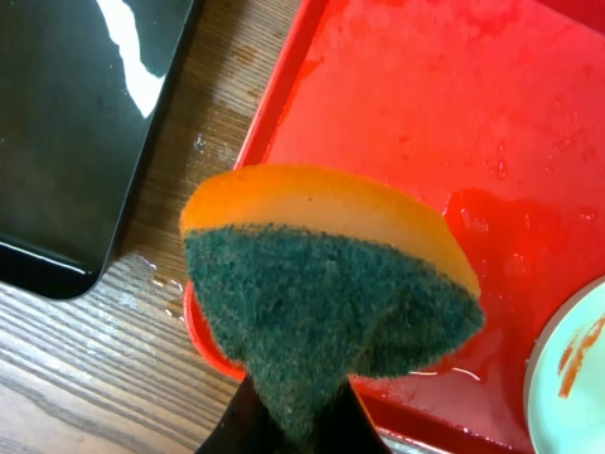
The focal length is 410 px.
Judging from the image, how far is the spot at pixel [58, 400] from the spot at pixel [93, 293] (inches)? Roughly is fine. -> 3 inches.
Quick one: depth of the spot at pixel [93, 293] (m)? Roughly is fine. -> 0.26 meters.
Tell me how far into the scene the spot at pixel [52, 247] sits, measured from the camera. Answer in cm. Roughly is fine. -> 25 centimeters.
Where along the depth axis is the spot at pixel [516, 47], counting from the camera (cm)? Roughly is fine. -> 25 centimeters.
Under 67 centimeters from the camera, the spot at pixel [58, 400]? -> Yes.
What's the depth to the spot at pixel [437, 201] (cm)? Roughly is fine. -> 26 centimeters.
